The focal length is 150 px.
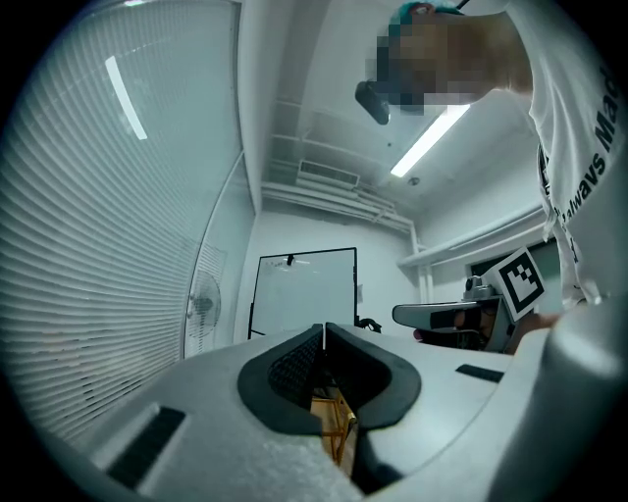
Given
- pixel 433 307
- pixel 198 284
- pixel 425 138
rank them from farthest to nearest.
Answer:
pixel 425 138 → pixel 198 284 → pixel 433 307

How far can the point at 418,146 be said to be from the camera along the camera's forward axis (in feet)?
3.678

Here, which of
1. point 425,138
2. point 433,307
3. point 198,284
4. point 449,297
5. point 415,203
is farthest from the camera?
point 415,203

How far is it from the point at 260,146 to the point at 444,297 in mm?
3303

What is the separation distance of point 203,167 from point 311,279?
1150 millimetres

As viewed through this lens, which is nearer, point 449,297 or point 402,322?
point 402,322

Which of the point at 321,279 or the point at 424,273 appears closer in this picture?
the point at 321,279

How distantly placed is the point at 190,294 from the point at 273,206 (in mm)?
1902

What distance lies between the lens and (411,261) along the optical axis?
2.192 meters

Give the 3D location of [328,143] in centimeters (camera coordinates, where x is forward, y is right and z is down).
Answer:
(175.7, 18.3, -147.7)

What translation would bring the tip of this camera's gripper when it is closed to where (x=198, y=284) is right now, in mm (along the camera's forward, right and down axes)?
(672, -738, 157)

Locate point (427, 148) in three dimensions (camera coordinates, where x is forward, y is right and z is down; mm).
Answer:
(1101, 1134, -1042)

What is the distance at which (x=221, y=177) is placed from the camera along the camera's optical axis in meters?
0.849

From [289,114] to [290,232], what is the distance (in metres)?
1.625

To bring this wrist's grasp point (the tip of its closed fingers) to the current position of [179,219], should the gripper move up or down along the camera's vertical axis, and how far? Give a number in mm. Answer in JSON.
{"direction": "up", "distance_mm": 206}

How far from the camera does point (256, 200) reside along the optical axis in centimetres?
184.2

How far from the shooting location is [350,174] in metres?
1.774

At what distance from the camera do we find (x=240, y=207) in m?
1.367

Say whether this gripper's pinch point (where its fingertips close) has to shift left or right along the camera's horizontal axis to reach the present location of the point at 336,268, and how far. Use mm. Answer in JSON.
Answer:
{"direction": "right", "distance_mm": 173}

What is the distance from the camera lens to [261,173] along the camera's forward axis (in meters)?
1.720

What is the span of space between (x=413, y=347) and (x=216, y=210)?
1.142 m

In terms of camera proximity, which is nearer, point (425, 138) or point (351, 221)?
point (425, 138)

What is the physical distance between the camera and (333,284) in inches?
47.77

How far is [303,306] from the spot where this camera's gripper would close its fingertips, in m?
1.252

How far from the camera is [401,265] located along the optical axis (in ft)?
7.952

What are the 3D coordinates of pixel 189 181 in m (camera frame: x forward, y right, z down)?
(0.557, -0.609, -0.341)

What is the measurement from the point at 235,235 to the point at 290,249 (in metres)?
0.922
